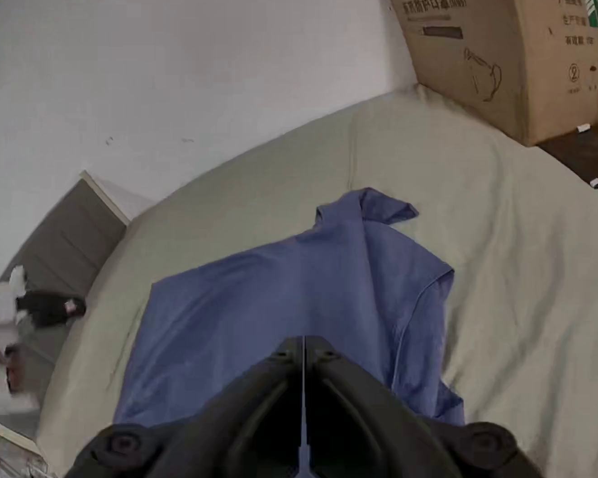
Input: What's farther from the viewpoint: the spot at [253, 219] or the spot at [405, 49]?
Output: The spot at [405, 49].
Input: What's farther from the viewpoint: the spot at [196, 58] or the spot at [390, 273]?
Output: The spot at [196, 58].
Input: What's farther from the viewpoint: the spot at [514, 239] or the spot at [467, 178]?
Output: The spot at [467, 178].
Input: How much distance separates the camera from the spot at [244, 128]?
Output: Around 92.2 cm.
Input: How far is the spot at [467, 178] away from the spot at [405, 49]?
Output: Best guess: 68.1 cm.
